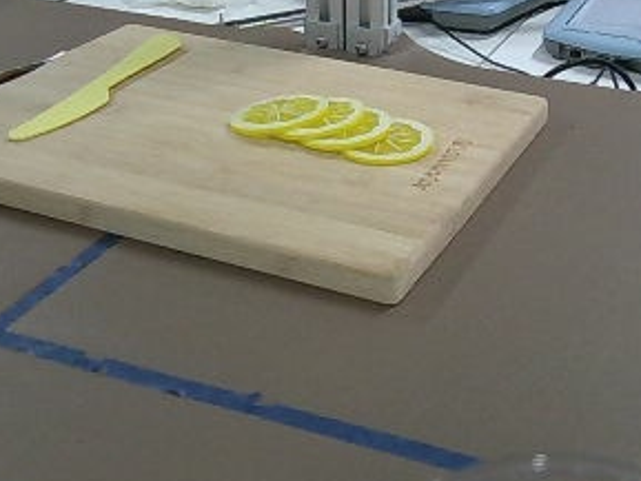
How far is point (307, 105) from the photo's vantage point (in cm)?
61.7

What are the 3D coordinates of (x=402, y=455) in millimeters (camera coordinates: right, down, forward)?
(32, 82, 398)

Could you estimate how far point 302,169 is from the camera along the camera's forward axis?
56.8 cm

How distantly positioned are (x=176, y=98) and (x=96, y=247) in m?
0.15

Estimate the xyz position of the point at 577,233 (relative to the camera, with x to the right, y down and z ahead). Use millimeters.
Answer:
(136, -3, 535)

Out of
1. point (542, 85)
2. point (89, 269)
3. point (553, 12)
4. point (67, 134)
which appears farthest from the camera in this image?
point (553, 12)

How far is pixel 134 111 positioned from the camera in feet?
2.11

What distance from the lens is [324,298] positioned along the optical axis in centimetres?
49.3

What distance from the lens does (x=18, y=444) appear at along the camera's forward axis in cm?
41.5

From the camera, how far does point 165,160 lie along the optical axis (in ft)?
1.92

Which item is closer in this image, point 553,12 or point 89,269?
point 89,269

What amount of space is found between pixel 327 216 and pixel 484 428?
158mm

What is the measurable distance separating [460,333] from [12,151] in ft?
0.93

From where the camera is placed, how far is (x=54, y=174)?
1.877ft

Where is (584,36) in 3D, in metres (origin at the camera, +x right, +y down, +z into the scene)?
(0.269, -0.209, 1.017)

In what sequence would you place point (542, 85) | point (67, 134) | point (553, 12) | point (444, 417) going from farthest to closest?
point (553, 12), point (542, 85), point (67, 134), point (444, 417)

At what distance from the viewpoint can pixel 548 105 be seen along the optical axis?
681 mm

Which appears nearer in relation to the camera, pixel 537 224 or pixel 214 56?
pixel 537 224

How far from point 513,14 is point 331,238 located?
69.5 centimetres

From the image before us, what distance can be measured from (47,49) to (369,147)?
0.32 m

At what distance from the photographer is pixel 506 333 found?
1.515ft

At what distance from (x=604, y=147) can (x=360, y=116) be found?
0.513 feet

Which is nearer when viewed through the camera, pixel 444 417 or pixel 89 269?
pixel 444 417
